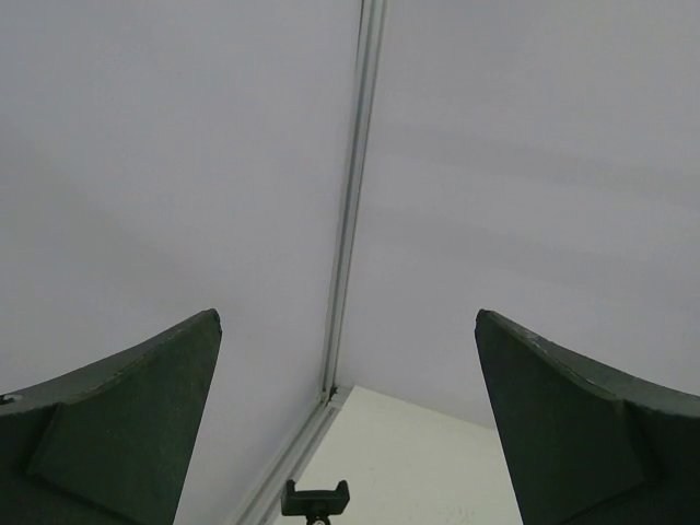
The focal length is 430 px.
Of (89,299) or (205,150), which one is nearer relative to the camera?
(89,299)

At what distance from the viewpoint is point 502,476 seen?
769 millimetres

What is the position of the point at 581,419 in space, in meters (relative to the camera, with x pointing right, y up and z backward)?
(0.044, -0.029, -0.081)

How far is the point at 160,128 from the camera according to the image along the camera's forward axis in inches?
14.30

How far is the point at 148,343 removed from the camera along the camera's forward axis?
10.9 centimetres

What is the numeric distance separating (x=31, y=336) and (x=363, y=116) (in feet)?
2.01

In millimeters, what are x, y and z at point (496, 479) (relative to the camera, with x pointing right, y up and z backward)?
(256, -375, -760)

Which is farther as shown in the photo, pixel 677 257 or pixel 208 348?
pixel 677 257

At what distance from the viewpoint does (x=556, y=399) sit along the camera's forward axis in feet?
0.30

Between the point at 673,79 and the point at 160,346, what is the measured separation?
0.77 meters

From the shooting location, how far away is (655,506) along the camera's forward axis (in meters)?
0.07

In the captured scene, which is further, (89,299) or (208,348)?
(89,299)

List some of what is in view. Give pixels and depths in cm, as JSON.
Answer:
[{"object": "black stand", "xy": [315, 500], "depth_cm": 46.6}]

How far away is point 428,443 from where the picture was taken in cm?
82.4

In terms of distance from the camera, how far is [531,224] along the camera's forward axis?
735 millimetres

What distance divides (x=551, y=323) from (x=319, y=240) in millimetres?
447

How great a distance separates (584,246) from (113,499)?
77.3cm

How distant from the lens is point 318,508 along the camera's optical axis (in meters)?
0.47
